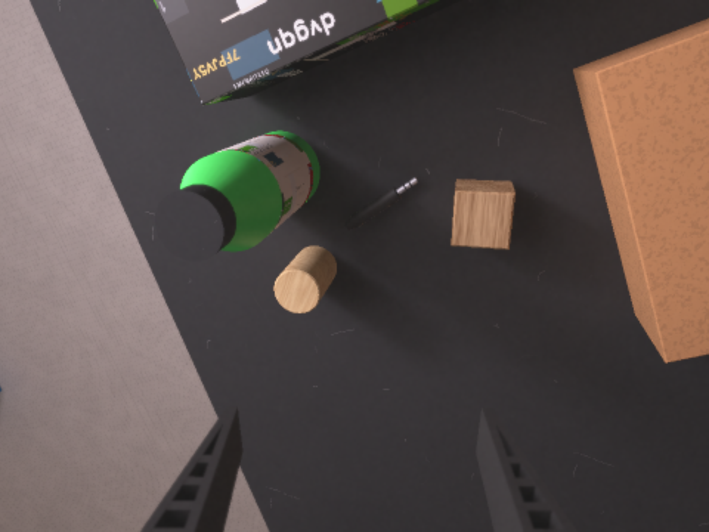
Of the bottle near (238, 195) and the cube near (483, 213), the more distant from the viewpoint is the cube.
Between the spot at (200, 204) and the spot at (135, 151), the greater distance from the camera belongs to the spot at (135, 151).
Checking the spot at (662, 368) against the spot at (50, 207), the farther from the camera turns out to be the spot at (50, 207).
From where the picture was taken, the cylinder near (306, 280) is about 30.3 cm away.
